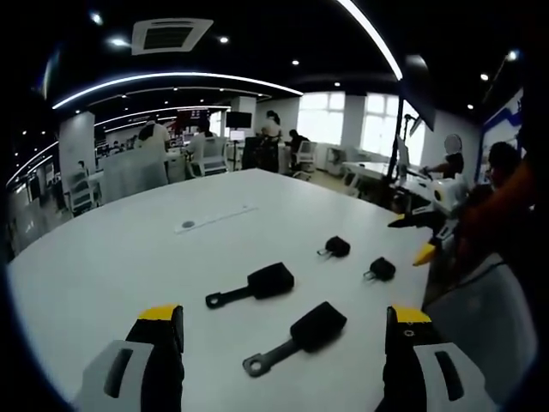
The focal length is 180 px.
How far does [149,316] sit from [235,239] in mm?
381

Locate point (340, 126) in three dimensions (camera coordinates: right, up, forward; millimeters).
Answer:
(1539, 2565, 4327)

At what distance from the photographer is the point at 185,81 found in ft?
11.132

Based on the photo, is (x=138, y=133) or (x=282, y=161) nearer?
(x=138, y=133)

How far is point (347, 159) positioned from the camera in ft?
8.430

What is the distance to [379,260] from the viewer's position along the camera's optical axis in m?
0.356

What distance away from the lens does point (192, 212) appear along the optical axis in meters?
0.570

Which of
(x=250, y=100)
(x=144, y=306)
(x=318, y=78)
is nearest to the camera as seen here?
(x=144, y=306)

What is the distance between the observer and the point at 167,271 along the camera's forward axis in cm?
31.3

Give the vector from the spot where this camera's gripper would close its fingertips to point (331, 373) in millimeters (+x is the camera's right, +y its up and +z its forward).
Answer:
(59, -141, 52)

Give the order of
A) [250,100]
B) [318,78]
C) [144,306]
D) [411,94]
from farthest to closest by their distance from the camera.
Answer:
[250,100], [318,78], [411,94], [144,306]

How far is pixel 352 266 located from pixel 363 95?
4.998 m

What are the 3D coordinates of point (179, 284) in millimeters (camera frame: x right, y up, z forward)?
(-198, -122, 290)

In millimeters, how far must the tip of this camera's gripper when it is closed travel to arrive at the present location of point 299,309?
180

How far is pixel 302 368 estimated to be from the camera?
178 millimetres

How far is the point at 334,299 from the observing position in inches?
11.40

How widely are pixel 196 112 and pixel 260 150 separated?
5.321ft

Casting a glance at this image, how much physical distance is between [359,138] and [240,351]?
4924 mm

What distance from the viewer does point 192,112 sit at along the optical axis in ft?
9.030

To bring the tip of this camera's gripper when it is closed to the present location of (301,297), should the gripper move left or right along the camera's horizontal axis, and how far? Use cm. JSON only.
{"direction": "right", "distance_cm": 2.7}

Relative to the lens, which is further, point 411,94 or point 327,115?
point 327,115

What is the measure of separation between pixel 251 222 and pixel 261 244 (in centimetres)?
11.5

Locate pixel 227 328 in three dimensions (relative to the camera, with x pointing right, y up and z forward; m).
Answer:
(-0.084, -0.161, 0.228)

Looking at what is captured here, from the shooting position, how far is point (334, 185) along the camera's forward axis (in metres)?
3.686

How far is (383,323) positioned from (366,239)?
0.282m

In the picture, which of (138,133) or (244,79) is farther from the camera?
(244,79)

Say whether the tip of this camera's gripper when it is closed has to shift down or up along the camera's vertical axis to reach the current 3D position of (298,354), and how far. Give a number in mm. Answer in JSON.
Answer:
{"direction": "down", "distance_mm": 123}
